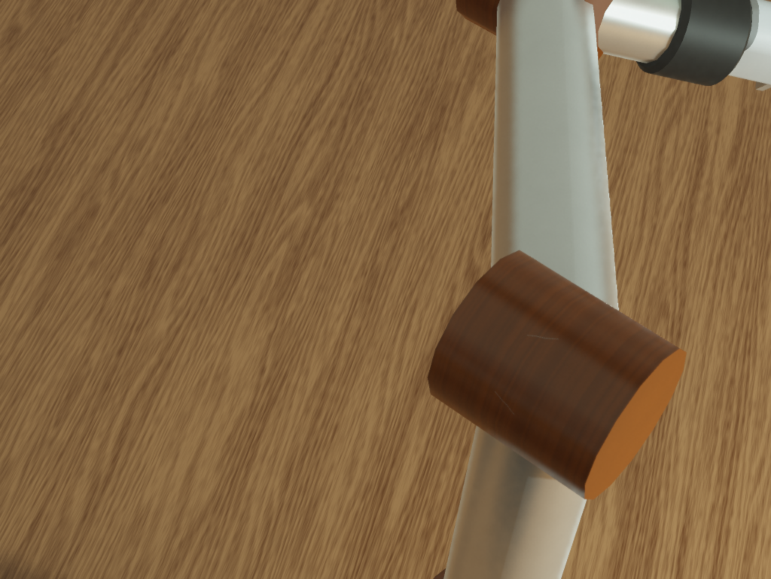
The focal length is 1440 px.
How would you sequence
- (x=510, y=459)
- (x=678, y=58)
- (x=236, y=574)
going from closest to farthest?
(x=510, y=459), (x=678, y=58), (x=236, y=574)

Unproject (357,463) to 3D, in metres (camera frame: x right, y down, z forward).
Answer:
(-0.020, 0.120, 0.996)

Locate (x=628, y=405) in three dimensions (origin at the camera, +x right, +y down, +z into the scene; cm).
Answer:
(8.5, 4.0, 50.4)

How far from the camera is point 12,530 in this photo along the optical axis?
37.40 inches

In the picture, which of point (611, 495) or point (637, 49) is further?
point (611, 495)

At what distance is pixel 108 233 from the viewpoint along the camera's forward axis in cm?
112.2

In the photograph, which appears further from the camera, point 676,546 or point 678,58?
point 676,546

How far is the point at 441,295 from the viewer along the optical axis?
1.096 metres

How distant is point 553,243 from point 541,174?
48mm

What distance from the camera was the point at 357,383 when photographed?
1040 mm

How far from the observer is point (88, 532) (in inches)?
37.46

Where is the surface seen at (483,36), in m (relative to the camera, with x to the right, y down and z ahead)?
(0.088, -0.227, 1.294)

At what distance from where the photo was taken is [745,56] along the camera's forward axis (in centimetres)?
80.8

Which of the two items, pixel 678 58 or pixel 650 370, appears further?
pixel 678 58

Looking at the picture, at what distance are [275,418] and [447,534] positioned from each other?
150 millimetres

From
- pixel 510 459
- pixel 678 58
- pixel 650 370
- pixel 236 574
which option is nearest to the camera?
pixel 650 370

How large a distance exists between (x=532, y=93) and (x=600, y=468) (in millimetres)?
204

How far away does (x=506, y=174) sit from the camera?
62.2 centimetres

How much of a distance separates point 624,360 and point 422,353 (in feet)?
1.814

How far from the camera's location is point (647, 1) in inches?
30.43

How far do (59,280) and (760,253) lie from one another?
0.547 meters

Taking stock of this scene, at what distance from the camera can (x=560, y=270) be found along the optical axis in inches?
21.81

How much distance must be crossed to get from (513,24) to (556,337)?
25.0 cm
